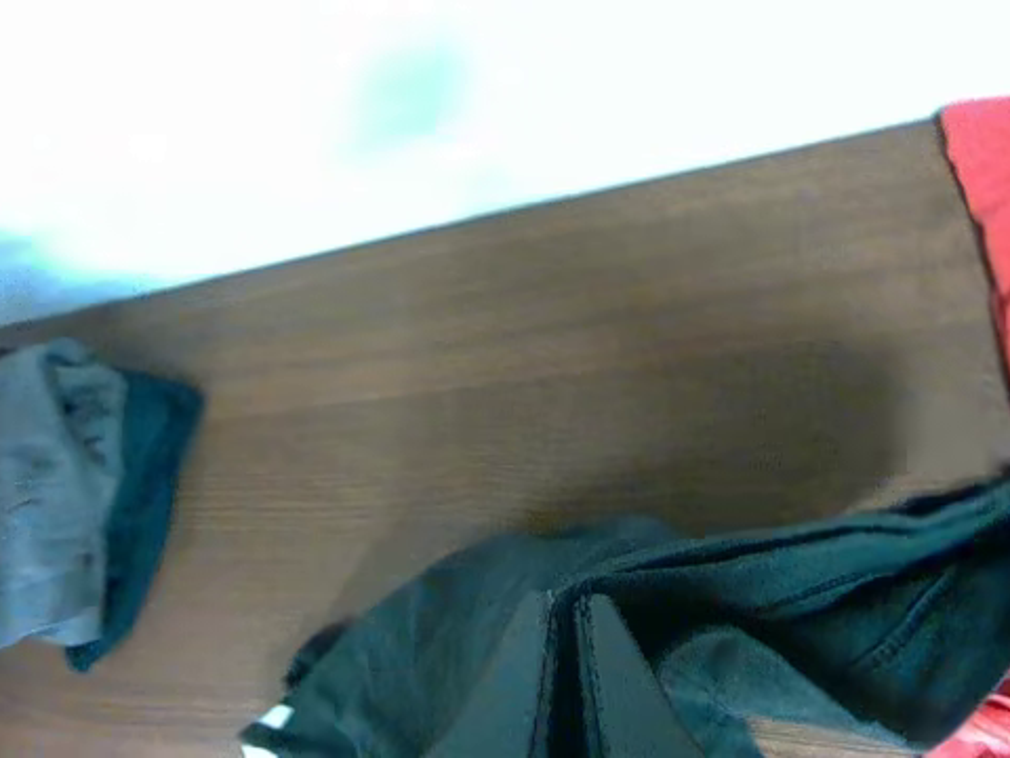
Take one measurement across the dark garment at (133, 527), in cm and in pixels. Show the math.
Physical size ~ 24.4 cm
Edge pixels: (108, 651), (164, 381)
Size in the image = sqrt((164 - 108)**2 + (651 - 381)**2) = 276 px
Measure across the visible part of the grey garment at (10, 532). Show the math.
Physical size ~ 24.9 cm
Edge pixels: (4, 645), (21, 351)
Size in the image = sqrt((21 - 4)**2 + (645 - 351)**2) = 294 px
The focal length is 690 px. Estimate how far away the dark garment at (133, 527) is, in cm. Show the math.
Distance = focal length * physical size / size in the image = 690 * 24.4 / 276 = 61.0 cm
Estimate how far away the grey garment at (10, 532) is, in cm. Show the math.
Distance = focal length * physical size / size in the image = 690 * 24.9 / 294 = 58.4 cm
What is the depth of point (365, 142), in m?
0.481
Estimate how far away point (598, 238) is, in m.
0.532
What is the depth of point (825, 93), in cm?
43.8
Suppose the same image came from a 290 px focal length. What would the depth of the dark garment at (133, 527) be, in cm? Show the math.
Distance = focal length * physical size / size in the image = 290 * 24.4 / 276 = 25.6 cm
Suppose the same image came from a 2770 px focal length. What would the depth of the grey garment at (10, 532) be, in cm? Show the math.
Distance = focal length * physical size / size in the image = 2770 * 24.9 / 294 = 234.6 cm
